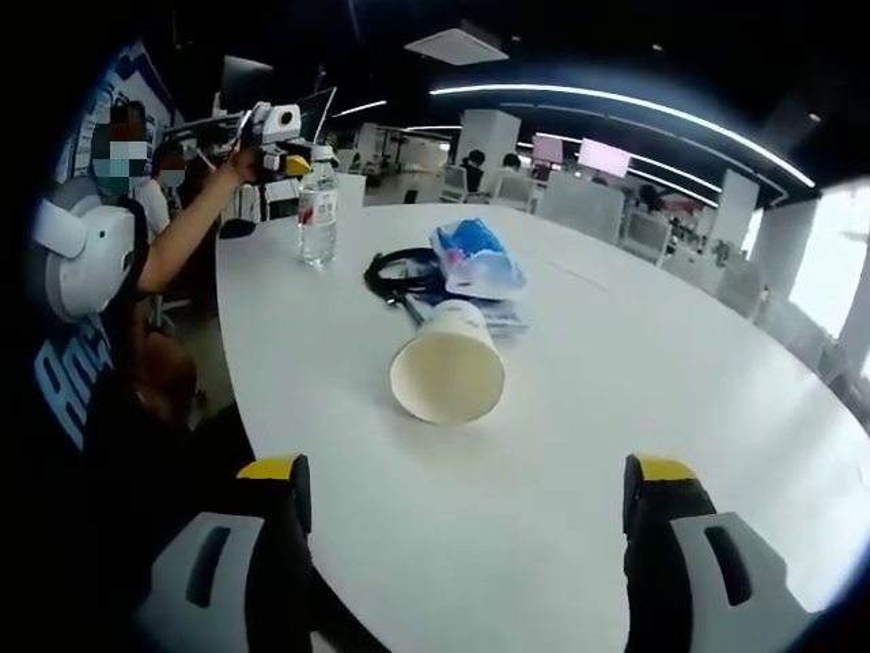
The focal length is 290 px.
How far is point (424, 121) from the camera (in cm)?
428.0
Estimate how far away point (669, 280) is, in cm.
75.5
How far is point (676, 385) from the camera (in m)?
0.281
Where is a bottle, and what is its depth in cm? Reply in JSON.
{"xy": [318, 189], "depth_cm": 34.0}
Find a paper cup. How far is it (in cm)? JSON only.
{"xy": [449, 373], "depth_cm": 18.0}
